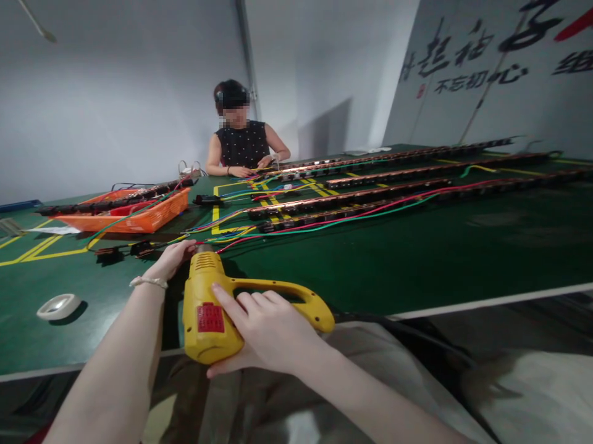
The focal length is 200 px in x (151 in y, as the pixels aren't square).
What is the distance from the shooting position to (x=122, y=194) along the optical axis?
684mm

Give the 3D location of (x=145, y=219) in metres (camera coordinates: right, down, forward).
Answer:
(-0.416, -0.010, 0.473)

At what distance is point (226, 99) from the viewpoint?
0.958 meters

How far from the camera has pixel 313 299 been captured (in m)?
0.288

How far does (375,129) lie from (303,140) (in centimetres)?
115.4

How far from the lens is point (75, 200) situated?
0.974 metres

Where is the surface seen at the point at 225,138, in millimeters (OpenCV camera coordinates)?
(-435, -702, 1174)

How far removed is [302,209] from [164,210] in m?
0.428

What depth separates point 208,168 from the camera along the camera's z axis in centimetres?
115.6

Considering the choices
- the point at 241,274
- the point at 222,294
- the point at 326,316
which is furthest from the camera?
the point at 241,274

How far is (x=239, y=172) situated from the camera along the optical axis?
102.4 centimetres

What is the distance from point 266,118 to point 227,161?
1.539 metres

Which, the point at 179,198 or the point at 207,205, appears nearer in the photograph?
the point at 179,198

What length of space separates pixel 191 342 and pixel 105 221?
59.3 centimetres

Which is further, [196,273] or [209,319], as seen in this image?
[196,273]

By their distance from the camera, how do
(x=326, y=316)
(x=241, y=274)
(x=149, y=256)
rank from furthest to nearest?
(x=149, y=256)
(x=241, y=274)
(x=326, y=316)

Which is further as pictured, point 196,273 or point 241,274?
point 241,274

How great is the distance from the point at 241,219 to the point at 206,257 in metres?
0.271

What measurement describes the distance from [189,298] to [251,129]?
1.312m

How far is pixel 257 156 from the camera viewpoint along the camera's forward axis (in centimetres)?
125.6

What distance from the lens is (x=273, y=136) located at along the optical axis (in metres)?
1.267

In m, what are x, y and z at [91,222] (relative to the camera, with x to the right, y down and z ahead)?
(-0.642, 0.000, 0.491)

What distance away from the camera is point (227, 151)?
120.3 centimetres
